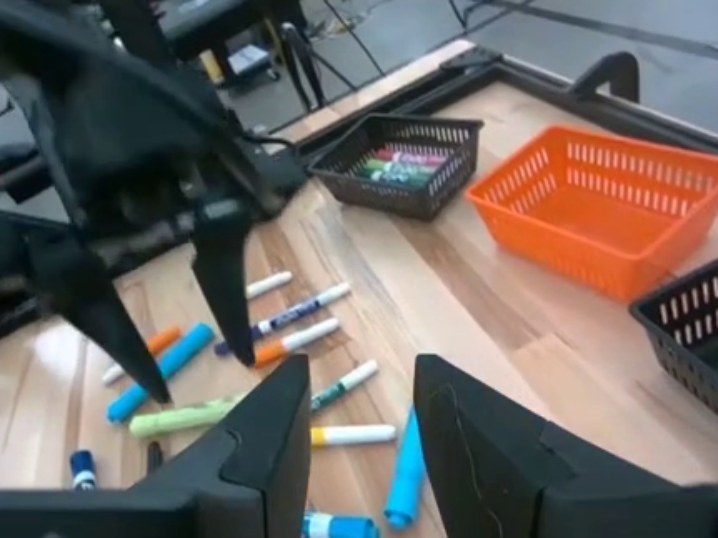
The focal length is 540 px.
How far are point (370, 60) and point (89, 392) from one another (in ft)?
10.167

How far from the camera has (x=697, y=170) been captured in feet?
1.302

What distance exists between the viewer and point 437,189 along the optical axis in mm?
515

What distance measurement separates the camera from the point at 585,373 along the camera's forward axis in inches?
14.29

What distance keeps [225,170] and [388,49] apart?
3.344 m

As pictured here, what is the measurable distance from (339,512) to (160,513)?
33.8cm

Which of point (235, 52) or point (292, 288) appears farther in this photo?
point (235, 52)

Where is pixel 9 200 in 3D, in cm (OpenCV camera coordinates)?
(-65.5, -12.9, 95.3)

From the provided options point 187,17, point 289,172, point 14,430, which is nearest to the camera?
point 289,172

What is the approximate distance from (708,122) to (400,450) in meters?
1.995

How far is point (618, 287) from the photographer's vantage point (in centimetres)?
38.2

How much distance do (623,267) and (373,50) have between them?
332.0 centimetres

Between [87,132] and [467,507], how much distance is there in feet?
0.671

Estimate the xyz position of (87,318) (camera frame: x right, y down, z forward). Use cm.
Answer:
(-12.1, 2.2, 23.0)

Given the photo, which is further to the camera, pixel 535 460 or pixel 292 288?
pixel 292 288

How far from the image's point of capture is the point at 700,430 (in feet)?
1.034

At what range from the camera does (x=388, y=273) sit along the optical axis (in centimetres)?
49.7

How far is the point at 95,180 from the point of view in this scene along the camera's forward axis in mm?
224

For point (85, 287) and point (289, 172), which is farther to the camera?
point (289, 172)

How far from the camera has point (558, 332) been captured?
394mm

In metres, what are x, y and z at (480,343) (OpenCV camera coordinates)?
(0.088, 0.055, 0.407)

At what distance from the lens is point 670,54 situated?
2.275 meters

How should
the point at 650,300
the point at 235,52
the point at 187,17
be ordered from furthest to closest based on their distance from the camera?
the point at 235,52, the point at 187,17, the point at 650,300
